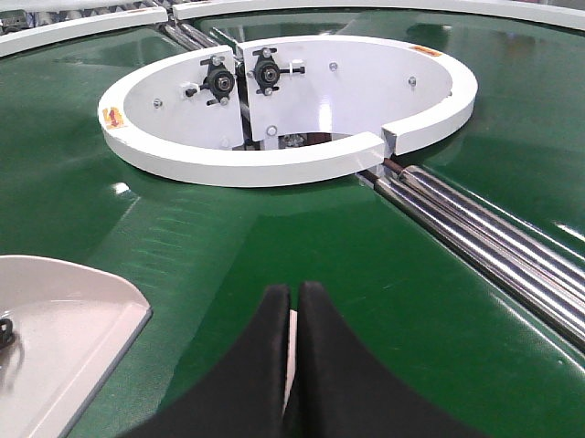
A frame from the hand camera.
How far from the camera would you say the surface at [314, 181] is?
Depth: 0.573m.
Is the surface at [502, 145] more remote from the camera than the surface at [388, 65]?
no
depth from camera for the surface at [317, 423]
0.080m.
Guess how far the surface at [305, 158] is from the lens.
0.563m.
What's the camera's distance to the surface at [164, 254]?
I'd say 0.479m.
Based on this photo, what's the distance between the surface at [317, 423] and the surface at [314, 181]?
roughly 0.498m
